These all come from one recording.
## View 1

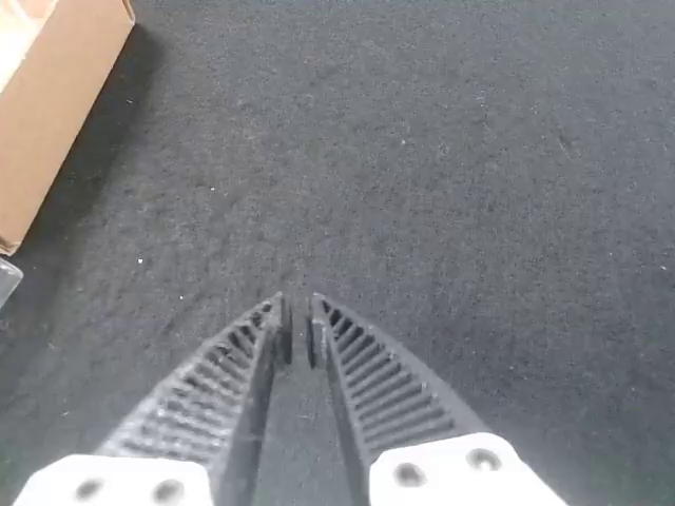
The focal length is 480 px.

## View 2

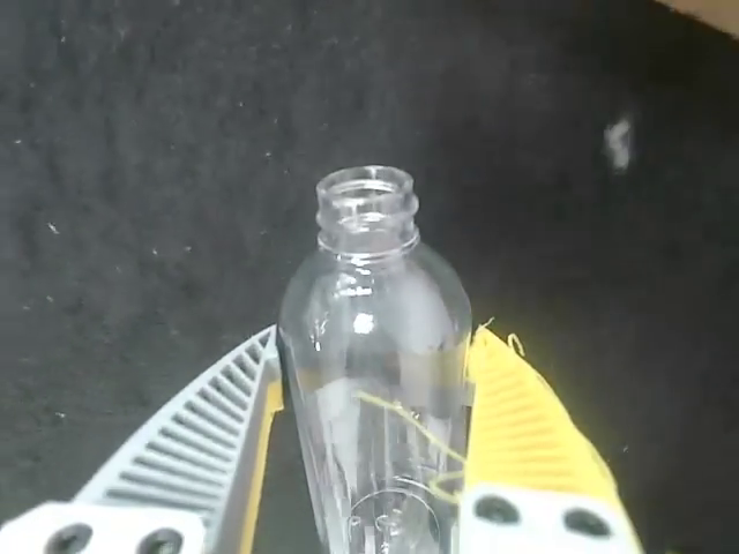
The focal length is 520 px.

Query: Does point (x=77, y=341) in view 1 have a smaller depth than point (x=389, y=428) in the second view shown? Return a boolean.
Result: false
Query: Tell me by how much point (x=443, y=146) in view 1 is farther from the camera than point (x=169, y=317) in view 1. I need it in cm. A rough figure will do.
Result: 3 cm
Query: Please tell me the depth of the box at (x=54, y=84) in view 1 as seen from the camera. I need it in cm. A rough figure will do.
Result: 22 cm
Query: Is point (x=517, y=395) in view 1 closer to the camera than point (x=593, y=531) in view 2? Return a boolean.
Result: false
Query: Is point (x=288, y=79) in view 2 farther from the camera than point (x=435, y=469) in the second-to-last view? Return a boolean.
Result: true
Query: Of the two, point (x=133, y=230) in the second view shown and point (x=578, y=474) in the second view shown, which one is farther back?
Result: point (x=133, y=230) in the second view shown
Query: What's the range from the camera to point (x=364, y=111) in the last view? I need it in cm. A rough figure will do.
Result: 15 cm
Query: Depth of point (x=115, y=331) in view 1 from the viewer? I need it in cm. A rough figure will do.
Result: 19 cm
